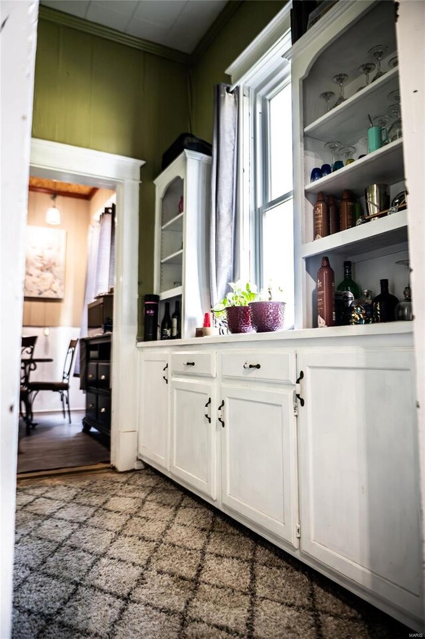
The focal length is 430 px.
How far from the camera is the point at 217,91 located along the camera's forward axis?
106 inches

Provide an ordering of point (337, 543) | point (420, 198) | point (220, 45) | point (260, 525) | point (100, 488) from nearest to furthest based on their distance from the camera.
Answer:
1. point (420, 198)
2. point (337, 543)
3. point (260, 525)
4. point (100, 488)
5. point (220, 45)

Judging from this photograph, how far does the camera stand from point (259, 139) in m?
2.75

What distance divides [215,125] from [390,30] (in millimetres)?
1220

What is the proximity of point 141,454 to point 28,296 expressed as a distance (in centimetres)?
375

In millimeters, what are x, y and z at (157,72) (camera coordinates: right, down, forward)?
(-448, -1995, 3439)

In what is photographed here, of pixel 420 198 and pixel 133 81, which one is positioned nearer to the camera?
pixel 420 198

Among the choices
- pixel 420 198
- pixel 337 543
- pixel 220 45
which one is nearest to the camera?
pixel 420 198

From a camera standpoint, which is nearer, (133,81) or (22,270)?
(22,270)

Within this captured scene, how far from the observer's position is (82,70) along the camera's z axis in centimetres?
316

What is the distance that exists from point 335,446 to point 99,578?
36.9 inches

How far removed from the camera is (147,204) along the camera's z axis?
129 inches

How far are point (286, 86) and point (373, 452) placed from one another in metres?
2.24

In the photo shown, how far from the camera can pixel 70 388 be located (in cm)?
596

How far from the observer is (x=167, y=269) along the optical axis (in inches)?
128

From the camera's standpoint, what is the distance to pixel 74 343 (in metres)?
5.52

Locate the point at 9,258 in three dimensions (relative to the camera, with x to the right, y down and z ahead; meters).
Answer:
(-0.24, -0.07, 0.51)

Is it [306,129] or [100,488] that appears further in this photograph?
[100,488]

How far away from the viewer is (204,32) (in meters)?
3.27

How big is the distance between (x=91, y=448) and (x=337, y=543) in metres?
2.78

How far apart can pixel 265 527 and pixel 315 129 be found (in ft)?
5.39

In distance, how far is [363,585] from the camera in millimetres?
1220

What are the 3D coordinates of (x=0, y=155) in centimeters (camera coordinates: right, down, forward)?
(-26, -20, 51)
